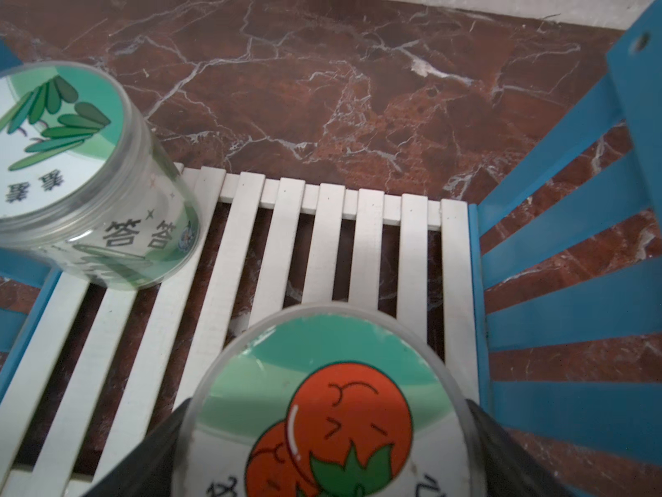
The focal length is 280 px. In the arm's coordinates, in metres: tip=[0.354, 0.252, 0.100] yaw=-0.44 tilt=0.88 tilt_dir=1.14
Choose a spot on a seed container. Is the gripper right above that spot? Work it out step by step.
Seed container: pixel (324, 387)
Spot straight below the gripper: (328, 410)
Error right in the picture ≈ -0.001 m
Error up in the picture ≈ 0.007 m
Picture right, in the arm's axes = (cos(yaw), sin(yaw)) = (cos(-0.44), sin(-0.44)) = (0.905, -0.426)
Picture up, in the arm's axes = (-sin(yaw), cos(yaw)) = (0.426, 0.905)
Move = error right × picture right + error up × picture up = -0.001 × (0.905, -0.426) + 0.007 × (0.426, 0.905) = (0.002, 0.007) m
Target = tip + move = (0.354, 0.252) + (0.002, 0.007) = (0.356, 0.259) m
Distance to move = √(0.002² + 0.007²) = 0.007 m
Lined up (within 0.02 m)? 0.007 < 0.02, so yes
